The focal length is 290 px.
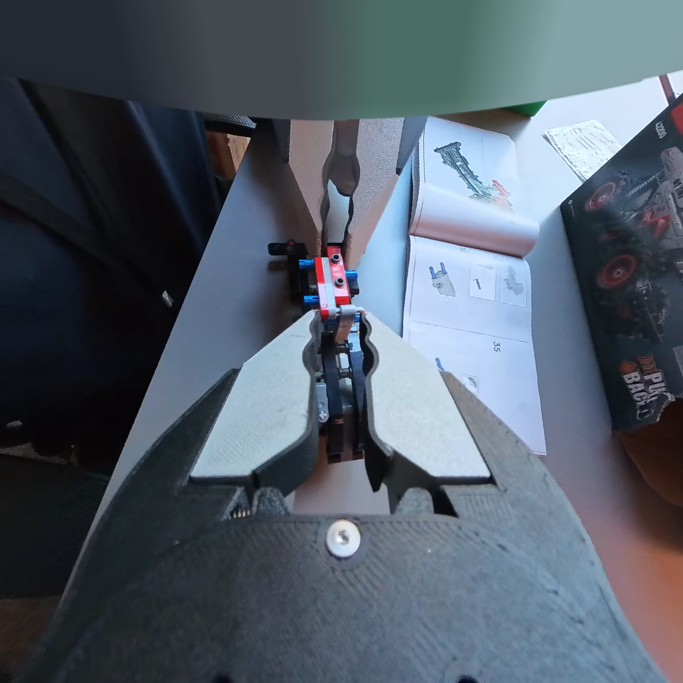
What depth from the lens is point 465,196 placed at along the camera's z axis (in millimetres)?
287

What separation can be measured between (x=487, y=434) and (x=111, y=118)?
279mm

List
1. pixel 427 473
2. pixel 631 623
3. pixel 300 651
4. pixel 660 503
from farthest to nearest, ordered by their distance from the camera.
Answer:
pixel 660 503 > pixel 631 623 > pixel 427 473 > pixel 300 651

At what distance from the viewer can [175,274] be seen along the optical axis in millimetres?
279

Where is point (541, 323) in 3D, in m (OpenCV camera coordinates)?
(0.196, -0.018, 0.280)

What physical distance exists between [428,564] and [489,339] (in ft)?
0.83

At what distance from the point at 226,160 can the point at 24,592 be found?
126.3cm

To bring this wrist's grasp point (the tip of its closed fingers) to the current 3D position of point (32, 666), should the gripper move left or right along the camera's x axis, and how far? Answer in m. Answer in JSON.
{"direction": "left", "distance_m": 0.043}

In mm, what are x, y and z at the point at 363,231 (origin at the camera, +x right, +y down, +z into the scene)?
(12, -63, 164)

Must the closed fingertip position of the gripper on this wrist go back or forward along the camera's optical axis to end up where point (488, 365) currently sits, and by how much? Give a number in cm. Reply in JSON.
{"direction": "forward", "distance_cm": 10.2}

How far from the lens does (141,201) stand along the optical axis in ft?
0.75

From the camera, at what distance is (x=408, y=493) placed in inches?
2.36

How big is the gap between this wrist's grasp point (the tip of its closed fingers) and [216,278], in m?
0.15

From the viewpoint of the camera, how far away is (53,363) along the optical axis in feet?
0.70

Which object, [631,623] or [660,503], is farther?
[660,503]

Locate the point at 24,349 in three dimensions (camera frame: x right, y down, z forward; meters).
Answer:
(-0.212, 0.005, 0.191)

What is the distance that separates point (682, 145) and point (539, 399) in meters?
0.23

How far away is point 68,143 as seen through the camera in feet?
0.60

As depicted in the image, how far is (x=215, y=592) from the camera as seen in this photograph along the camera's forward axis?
1.71 inches

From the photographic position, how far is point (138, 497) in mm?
59

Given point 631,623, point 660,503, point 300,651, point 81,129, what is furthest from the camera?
point 660,503

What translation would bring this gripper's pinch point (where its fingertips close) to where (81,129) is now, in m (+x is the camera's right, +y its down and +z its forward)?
(-0.166, -0.122, 0.031)

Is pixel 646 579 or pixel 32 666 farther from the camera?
pixel 646 579

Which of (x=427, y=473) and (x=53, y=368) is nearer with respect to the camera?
(x=427, y=473)

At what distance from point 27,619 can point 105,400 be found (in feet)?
3.02

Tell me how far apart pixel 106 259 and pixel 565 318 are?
1.346 feet

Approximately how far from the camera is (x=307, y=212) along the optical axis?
0.534ft
